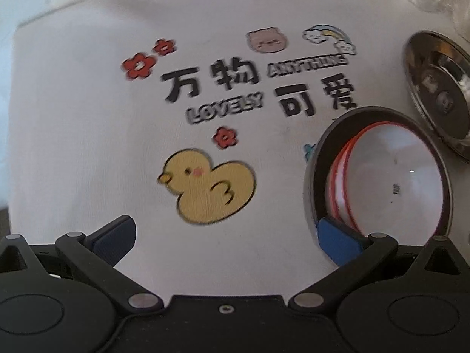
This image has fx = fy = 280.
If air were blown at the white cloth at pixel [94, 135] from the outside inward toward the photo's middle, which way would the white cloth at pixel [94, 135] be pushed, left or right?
right
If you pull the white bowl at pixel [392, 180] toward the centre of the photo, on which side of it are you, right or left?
left
